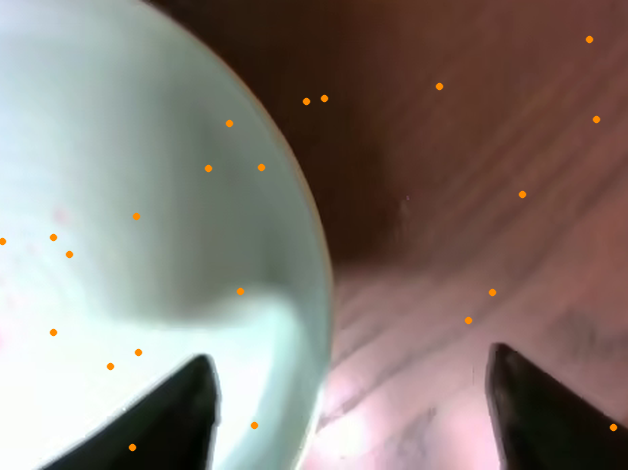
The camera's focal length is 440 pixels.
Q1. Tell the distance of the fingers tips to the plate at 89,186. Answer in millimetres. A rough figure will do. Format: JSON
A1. {"answer_mm": 97}

